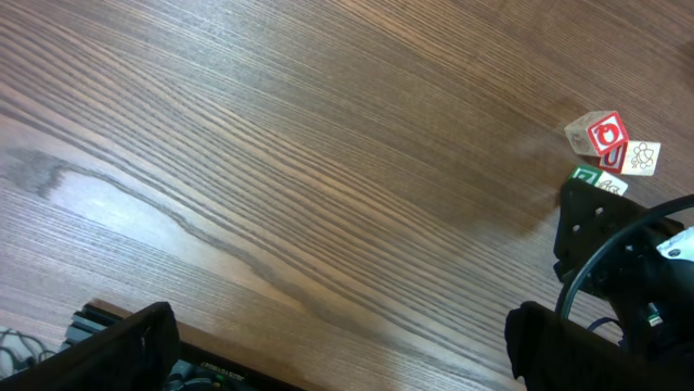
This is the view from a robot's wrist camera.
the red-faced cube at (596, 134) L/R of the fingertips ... right
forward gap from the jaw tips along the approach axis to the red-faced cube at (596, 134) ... 0.224 meters
